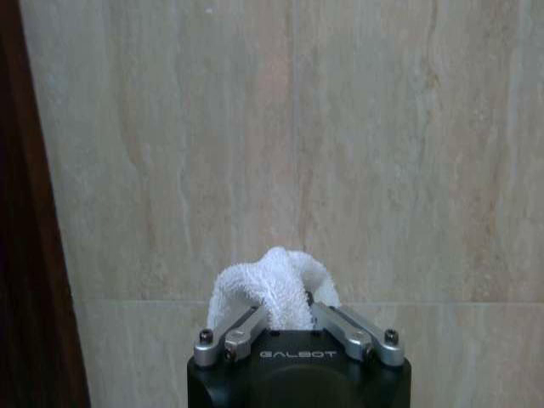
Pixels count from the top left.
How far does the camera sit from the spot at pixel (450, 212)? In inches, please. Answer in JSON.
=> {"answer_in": 10.2}
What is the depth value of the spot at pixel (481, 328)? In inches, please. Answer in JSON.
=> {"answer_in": 10.7}
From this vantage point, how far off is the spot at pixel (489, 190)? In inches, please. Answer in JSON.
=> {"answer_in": 10.0}
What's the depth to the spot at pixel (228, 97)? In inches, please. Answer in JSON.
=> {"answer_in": 10.1}
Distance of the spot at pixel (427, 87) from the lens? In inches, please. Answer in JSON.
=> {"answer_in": 9.6}
